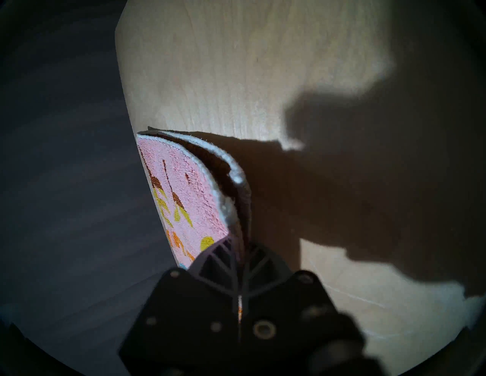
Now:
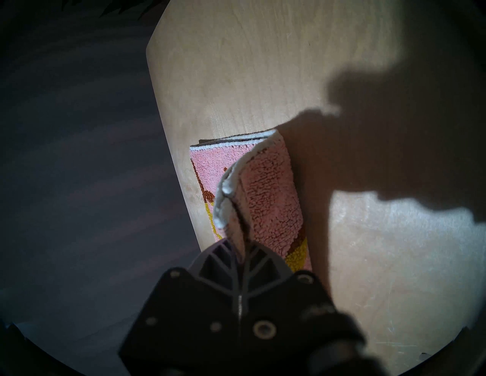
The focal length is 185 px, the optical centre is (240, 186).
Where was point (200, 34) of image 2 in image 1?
[155, 26]
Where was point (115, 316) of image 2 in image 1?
[90, 298]
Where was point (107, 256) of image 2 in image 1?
[79, 240]
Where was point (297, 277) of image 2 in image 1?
on the gripper
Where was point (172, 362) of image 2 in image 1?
on the gripper
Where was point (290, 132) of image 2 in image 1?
[236, 160]
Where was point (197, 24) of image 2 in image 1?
[154, 14]
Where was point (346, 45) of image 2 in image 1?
[299, 69]
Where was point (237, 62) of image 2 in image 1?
[186, 66]
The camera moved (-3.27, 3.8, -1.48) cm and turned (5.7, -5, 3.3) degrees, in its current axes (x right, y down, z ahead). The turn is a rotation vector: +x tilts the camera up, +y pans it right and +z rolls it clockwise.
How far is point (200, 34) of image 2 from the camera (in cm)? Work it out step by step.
Same point in image 1: (155, 26)
Lens distortion: too large to triangulate
Depth ≈ 19.4 cm
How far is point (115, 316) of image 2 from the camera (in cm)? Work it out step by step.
Same point in image 1: (90, 298)
Lens distortion: too large to triangulate
Depth ≈ 88.8 cm
